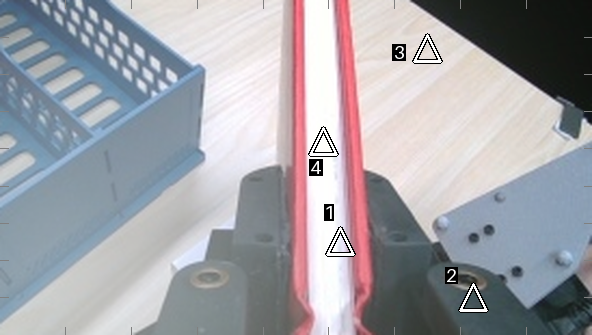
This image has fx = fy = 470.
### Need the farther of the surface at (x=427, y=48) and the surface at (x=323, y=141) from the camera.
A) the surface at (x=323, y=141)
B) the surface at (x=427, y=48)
B) the surface at (x=427, y=48)

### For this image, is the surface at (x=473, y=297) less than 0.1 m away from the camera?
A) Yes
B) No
A) Yes

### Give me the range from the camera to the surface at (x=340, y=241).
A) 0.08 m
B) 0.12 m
A) 0.08 m

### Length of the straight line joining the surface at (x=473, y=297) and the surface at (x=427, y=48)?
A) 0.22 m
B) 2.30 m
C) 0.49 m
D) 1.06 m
C) 0.49 m

